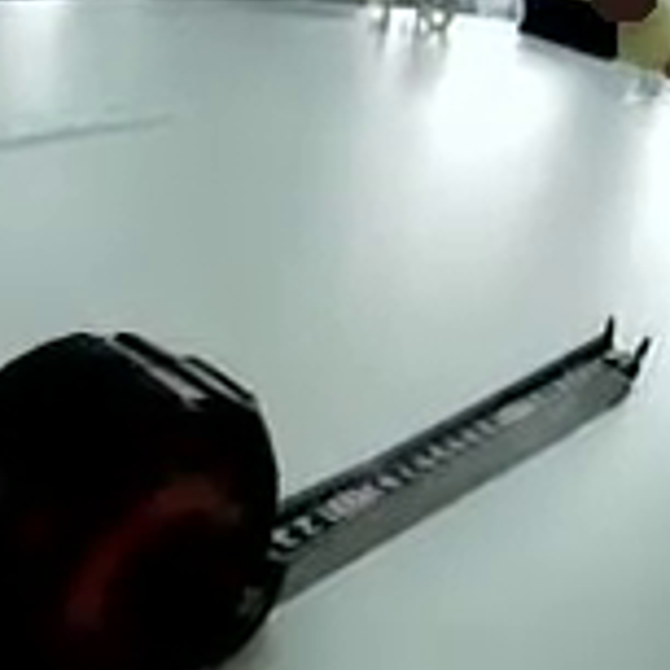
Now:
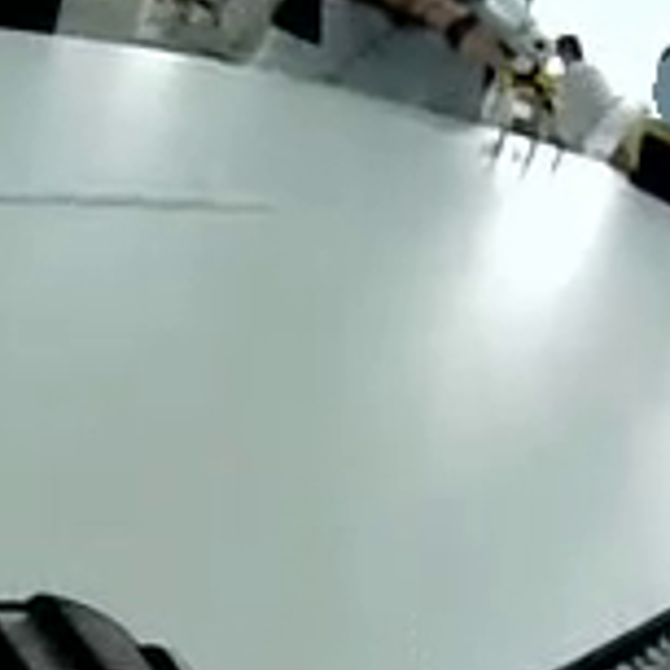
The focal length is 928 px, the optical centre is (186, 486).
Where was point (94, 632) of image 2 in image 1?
[158, 346]
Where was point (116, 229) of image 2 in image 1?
[63, 157]
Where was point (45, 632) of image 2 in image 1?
[130, 345]
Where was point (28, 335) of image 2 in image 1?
[19, 248]
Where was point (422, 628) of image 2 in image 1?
[375, 395]
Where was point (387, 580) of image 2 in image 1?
[341, 367]
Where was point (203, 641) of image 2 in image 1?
hidden
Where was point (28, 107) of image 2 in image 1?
out of view
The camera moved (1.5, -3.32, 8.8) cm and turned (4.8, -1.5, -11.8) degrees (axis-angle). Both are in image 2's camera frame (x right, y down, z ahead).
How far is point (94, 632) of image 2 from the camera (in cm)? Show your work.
Match in image 1: (158, 346)
Lens distortion: small
Corrected for the turn = (158, 346) rotated by (-4.8, 1.5, 11.8) degrees = (203, 424)
Disparity in y = 424 - 632 = -208 px
Pixels from centre = 424 - 486 = -62 px
Depth = (focal length * move down - pixels from centre * move ahead) / disparity = (928 * (-3.32) - (-62) * 8.8) / (-208) = (-3080.96 - (-545.6)) / (-208) = -2535.36 / (-208) = 12.2 cm
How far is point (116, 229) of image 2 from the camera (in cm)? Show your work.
Match in image 1: (63, 157)
Lens distortion: too large to triangulate
Depth ≈ 50.6 cm
